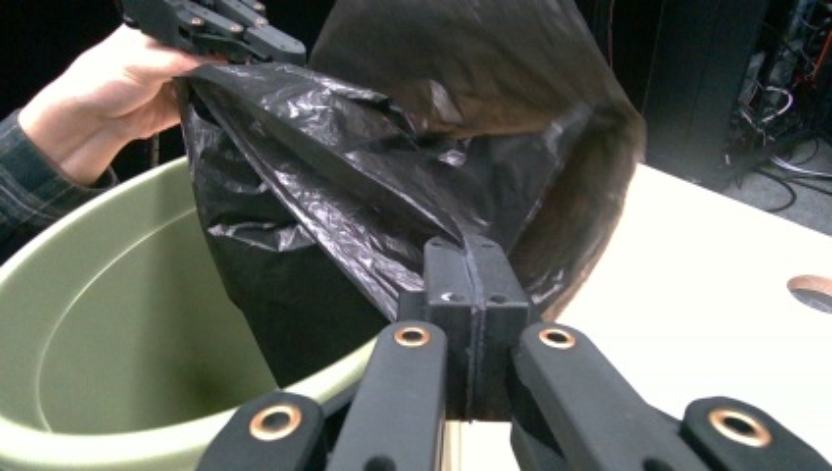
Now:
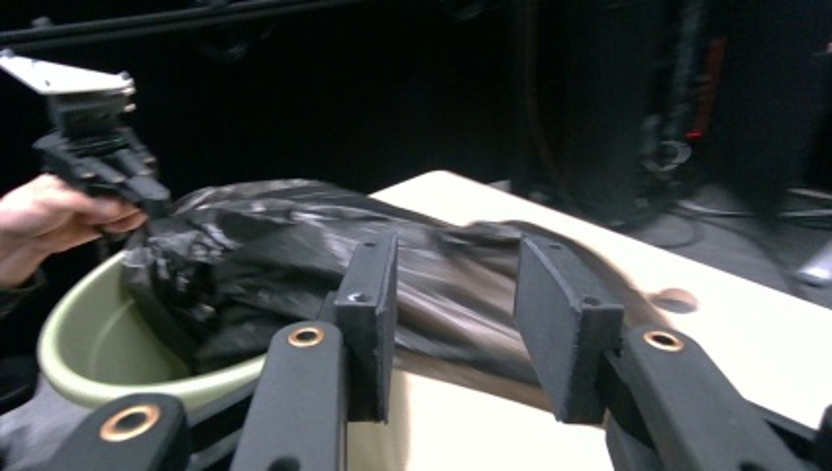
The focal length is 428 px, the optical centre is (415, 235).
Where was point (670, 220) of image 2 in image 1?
[759, 181]
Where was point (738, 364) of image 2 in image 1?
out of view
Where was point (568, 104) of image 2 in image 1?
[654, 39]
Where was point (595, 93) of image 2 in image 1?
[691, 24]
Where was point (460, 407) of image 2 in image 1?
hidden
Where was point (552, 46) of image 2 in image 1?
out of view
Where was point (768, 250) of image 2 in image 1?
out of view
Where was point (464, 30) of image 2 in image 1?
out of view
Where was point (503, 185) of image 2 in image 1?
hidden
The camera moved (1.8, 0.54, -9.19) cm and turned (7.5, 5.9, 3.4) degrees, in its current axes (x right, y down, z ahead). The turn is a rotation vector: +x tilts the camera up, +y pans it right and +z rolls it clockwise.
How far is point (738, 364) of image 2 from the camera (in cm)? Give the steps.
In image 1: out of view, so can't triangulate
Estimated depth: about 39.1 cm
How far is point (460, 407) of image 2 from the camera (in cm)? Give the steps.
In image 1: hidden, so can't triangulate
Estimated depth: about 38.9 cm
